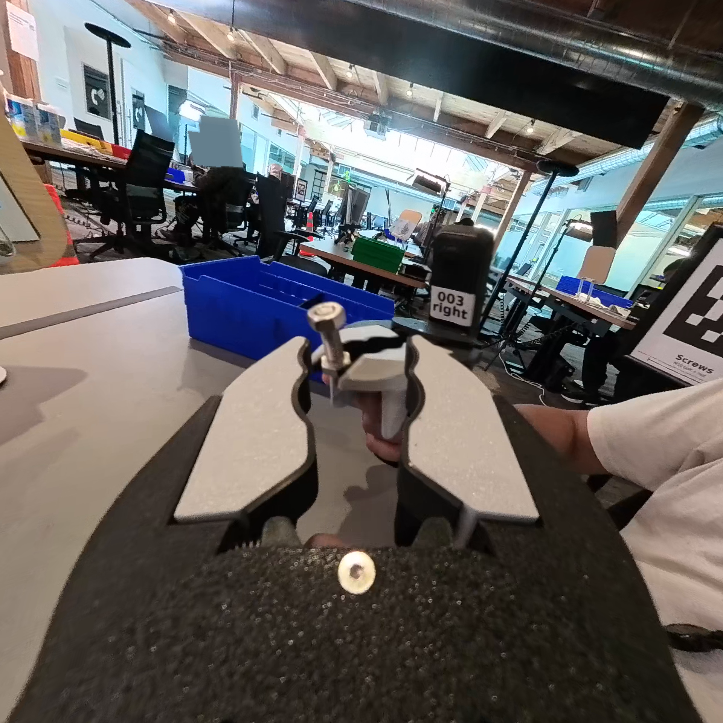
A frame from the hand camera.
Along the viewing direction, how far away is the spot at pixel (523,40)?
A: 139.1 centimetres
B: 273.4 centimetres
B
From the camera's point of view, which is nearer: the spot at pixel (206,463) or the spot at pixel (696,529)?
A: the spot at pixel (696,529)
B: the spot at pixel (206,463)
B
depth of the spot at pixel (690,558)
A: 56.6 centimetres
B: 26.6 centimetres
B
